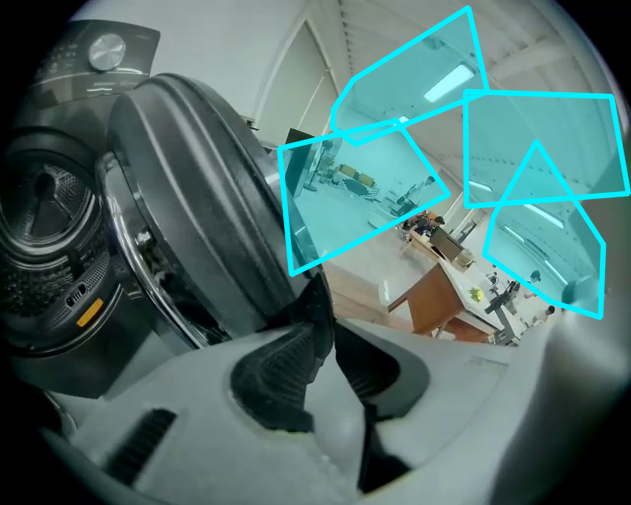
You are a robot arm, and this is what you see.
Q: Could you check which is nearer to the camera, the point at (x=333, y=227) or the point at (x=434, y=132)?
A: The point at (x=333, y=227)
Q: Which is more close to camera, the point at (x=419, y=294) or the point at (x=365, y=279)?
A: The point at (x=419, y=294)
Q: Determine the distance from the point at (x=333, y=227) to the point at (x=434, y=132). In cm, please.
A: 397 centimeters
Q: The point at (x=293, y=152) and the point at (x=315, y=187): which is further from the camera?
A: The point at (x=315, y=187)
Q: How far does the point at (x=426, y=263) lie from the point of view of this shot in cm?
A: 300 centimeters
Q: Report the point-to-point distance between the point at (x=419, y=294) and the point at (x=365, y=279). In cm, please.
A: 71 centimeters
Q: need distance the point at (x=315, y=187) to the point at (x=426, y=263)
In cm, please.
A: 316 centimeters
